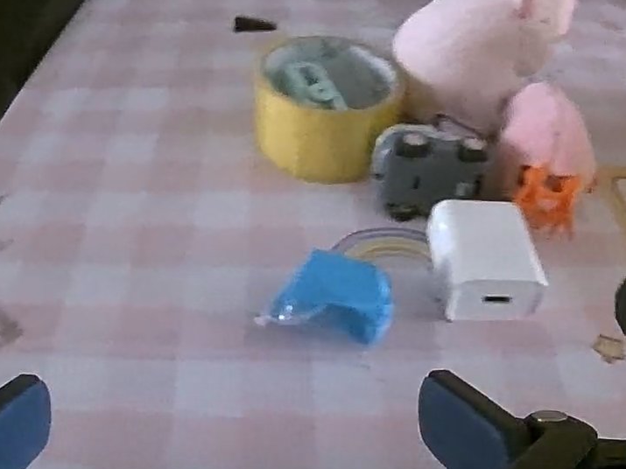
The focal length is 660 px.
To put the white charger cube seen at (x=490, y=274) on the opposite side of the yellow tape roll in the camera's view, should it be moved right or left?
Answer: left
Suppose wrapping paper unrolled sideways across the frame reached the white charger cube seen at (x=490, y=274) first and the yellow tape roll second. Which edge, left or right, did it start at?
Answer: right
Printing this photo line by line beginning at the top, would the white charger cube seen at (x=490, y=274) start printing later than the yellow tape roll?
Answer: yes
